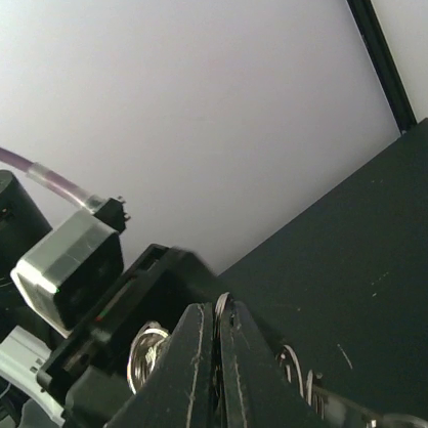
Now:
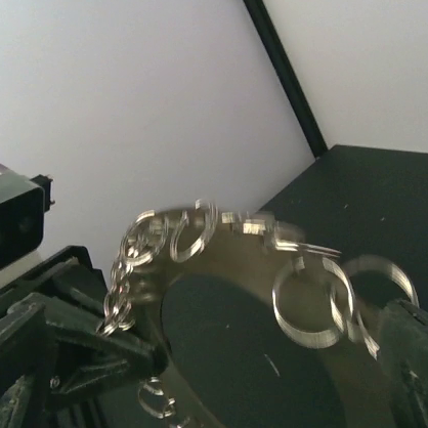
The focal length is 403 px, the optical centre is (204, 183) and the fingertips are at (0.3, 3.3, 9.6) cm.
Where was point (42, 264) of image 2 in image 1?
[124, 278]
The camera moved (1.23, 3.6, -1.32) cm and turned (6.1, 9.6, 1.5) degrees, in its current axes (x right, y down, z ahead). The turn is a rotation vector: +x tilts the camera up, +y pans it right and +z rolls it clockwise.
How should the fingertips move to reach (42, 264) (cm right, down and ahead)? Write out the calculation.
Match in image 1: (124, 278)
Lens distortion: small
Corrected for the turn = (124, 278) rotated by (-6.1, -9.6, -1.5) degrees = (50, 334)
Shift in y = 334 - 264 = 70 px
Pixels from centre = 334 - 183 = 151 px
Depth = (focal length · move down - pixels from centre · move ahead) / shift = (403 · 3.6 - 151 · (-1.32)) / 70 = (1450.8 - (-199.32)) / 70 = 1650.12 / 70 = 23.6 cm
Right of the camera = (x - centre x) · depth / focal length = (42 - 204) · 23.6 / 403 = -9.5 cm
Down from the camera = (y - centre y) · depth / focal length = (264 - 183) · 23.6 / 403 = 4.7 cm
From the fingertips = (right, down, depth) - fingertips = (-9.5, 4.7, 23.6) - (0.3, 3.3, 9.6) = (-9.8, 1.4, 14.0) cm
Is that point where the fingertips would close? no
